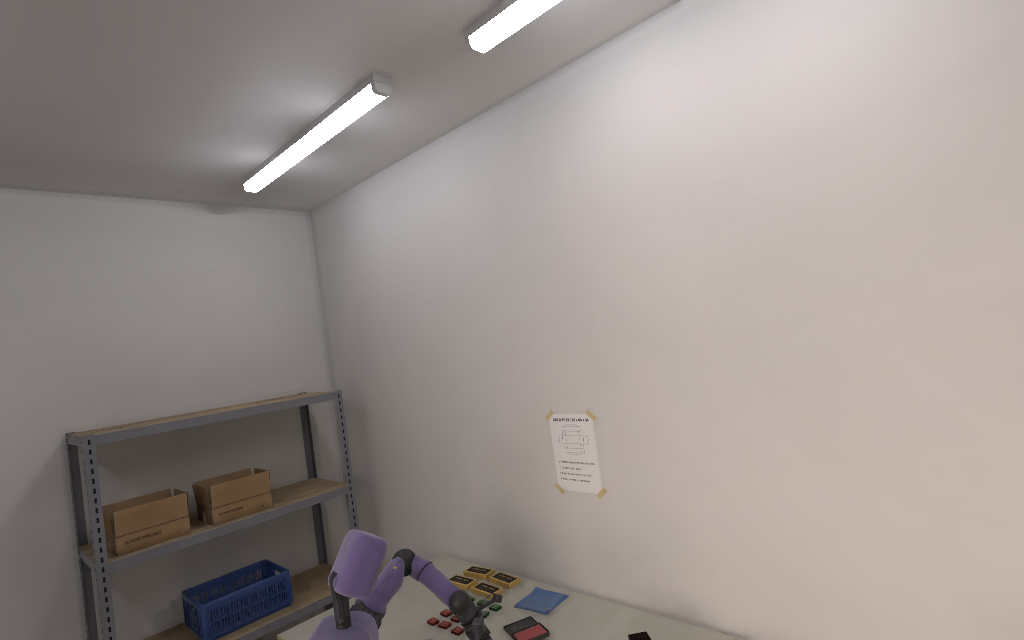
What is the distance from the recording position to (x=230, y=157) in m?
2.365

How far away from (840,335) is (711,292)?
0.365 metres

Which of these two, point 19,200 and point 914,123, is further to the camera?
point 19,200

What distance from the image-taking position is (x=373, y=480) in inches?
120.81

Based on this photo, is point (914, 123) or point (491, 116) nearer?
point (914, 123)

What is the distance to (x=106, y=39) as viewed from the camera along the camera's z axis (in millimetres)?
1467

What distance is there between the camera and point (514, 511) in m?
2.305

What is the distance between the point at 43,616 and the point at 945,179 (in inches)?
138.93

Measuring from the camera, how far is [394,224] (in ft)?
9.049

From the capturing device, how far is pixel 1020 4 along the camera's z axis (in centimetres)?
114.9

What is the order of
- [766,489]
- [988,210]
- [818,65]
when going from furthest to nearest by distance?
[766,489] > [818,65] > [988,210]

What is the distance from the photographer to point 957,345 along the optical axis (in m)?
1.260

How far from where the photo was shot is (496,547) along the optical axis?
2.399 m

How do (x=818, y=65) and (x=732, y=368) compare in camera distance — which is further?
(x=732, y=368)

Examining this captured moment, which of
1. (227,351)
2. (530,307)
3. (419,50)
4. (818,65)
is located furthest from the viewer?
(227,351)

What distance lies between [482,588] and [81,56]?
2219 millimetres

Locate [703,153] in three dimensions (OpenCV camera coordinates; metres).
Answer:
(0.582, -0.506, 1.639)

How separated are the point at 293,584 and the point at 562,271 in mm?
2274

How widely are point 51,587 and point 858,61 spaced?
11.449 ft

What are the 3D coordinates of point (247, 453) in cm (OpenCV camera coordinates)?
(-143.8, 72.6, 293.3)

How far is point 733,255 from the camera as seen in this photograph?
5.244 feet

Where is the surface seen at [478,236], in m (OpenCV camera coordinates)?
(-0.145, -0.362, 2.340)

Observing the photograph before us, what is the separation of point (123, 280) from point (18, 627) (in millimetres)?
1520
